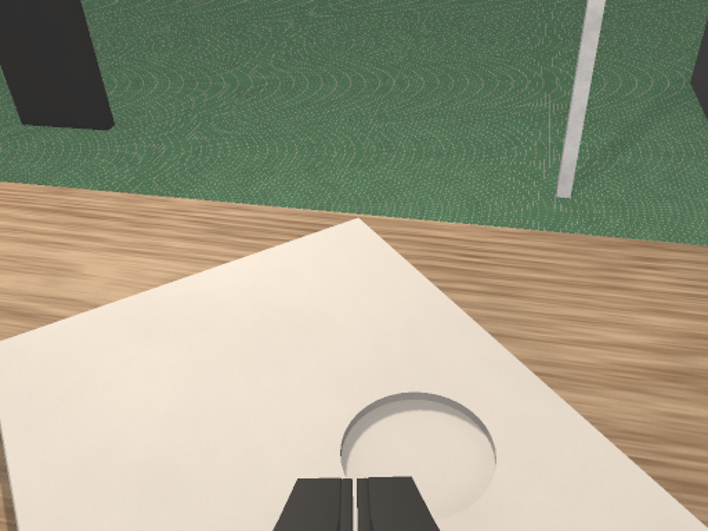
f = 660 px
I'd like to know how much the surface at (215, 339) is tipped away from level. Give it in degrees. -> 0
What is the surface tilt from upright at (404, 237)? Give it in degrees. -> 90
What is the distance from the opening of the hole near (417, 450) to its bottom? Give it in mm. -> 3
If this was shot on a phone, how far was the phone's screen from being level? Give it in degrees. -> 54
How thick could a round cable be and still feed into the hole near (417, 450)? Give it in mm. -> 40
